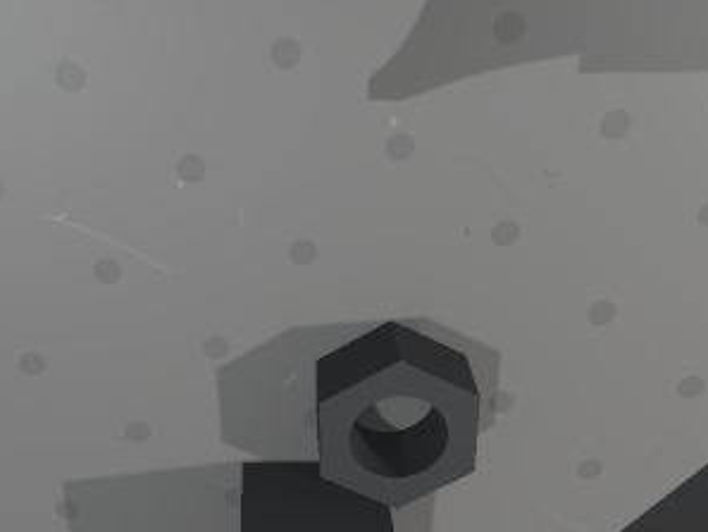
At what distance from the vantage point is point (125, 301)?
0.260m

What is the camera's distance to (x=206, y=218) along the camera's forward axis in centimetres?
25.2

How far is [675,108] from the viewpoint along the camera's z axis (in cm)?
25.1

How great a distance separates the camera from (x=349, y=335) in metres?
0.269

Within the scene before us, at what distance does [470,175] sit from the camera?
25.3 centimetres

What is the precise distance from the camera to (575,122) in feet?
0.821
